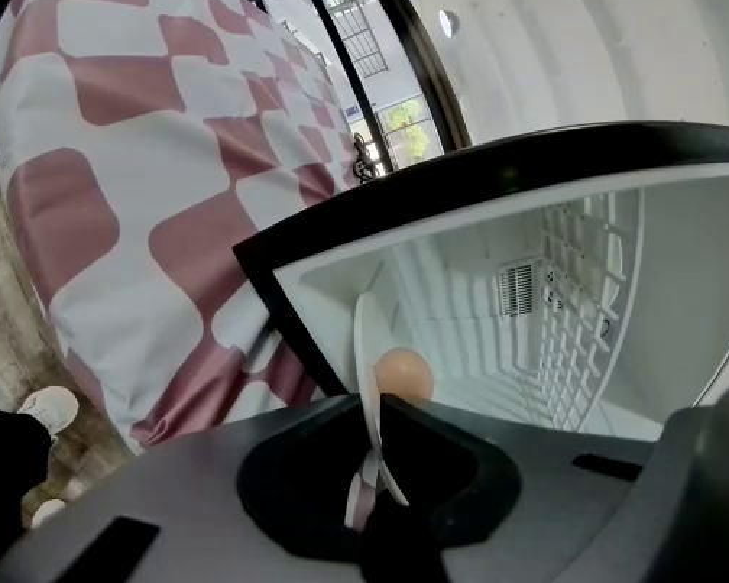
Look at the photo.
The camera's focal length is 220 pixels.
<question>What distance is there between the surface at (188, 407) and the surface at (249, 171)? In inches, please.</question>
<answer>~7.2in</answer>
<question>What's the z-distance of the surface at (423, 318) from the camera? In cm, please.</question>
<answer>~35.1cm</answer>
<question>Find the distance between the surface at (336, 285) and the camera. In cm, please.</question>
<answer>~14.7cm</answer>
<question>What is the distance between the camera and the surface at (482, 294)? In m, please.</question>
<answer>~0.307m</answer>
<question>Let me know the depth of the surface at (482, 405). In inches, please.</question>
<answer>~12.9in</answer>
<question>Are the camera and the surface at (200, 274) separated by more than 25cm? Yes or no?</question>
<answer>no</answer>
